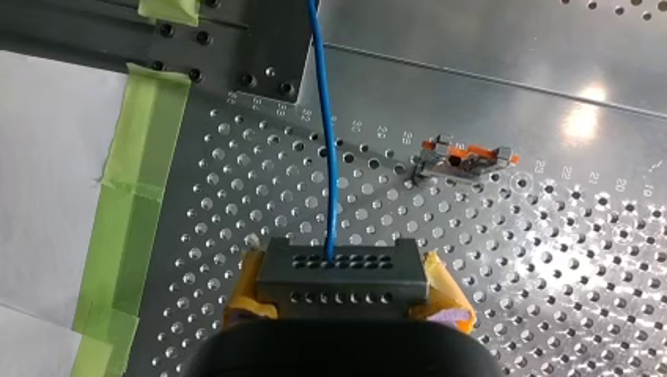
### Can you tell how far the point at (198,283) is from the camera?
37.1 cm

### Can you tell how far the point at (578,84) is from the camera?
35.3 cm

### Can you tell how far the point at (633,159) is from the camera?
35.0 cm

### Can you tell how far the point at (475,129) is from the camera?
35.8 cm

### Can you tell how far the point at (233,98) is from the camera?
36.9 cm

